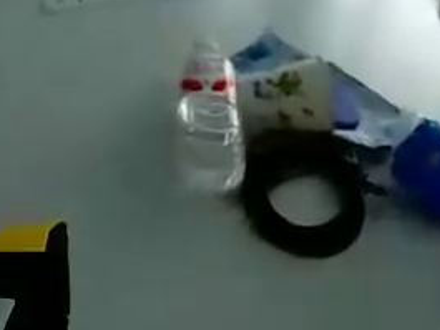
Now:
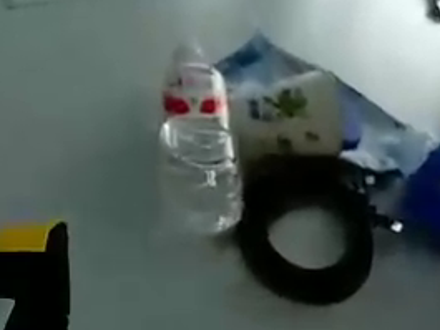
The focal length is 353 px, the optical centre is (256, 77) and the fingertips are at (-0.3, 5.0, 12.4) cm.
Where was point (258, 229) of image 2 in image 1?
[260, 194]
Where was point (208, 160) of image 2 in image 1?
[217, 126]
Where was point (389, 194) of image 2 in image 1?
[382, 168]
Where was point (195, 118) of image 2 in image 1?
[207, 94]
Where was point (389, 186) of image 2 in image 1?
[383, 160]
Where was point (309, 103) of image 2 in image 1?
[303, 83]
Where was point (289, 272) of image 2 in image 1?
[287, 229]
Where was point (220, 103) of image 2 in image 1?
[229, 84]
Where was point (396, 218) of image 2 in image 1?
[387, 188]
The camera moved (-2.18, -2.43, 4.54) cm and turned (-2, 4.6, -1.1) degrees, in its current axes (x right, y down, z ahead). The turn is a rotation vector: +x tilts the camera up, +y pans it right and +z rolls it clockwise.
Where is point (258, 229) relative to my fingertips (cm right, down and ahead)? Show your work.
Same point in image 1: (260, 194)
Lens distortion: too large to triangulate
Depth by eye ≈ 22.5 cm
Right of the camera ≈ 0.1 cm
Down from the camera ≈ 10.4 cm
Offset = (right, down, depth) − fingertips = (0.1, 10.4, 22.5) − (-0.3, 5.0, 12.4) = (0.4, 5.4, 10.1) cm
Between the fingers? no
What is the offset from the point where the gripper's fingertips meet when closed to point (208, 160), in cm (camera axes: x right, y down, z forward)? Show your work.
Same point in image 1: (217, 126)
Lens distortion: small
With the camera's turn undone = (217, 126) rotated by (2, -4.6, 1.1) degrees = (187, 113)
Parallax in y = 113 − 160 = -47 px
Pixels from centre = 113 − 77 = 36 px
Depth = (focal length × move down − pixels from centre × move ahead) / parallax = (353 × (-2.43) − 36 × 4.54) / (-47) = (-857.79 − 163.44) / (-47) = -1021.23 / (-47) = 21.7 cm
Right of the camera ≈ -3.0 cm
Down from the camera ≈ 5.3 cm
Offset = (right, down, depth) − fingertips = (-3.0, 5.3, 21.7) − (-0.3, 5.0, 12.4) = (-2.7, 0.3, 9.3) cm
Between the fingers? no
